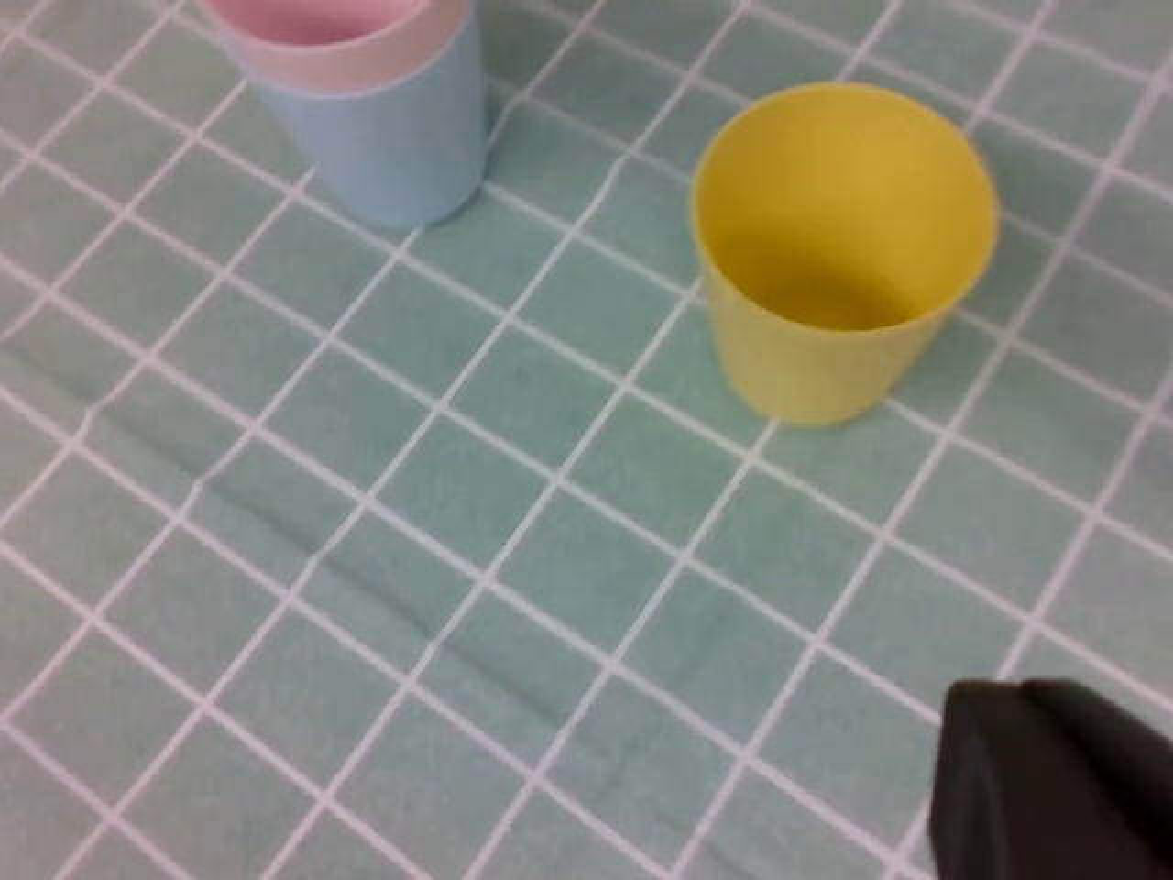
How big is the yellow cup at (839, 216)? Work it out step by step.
Real size ≈ 8.9 cm
Edge pixels: (722, 364), (928, 106)
Size in the image = √((928 - 722)² + (364 - 106)²) = 330 px
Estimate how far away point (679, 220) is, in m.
0.388
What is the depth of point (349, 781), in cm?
33.0
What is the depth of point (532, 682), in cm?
33.5
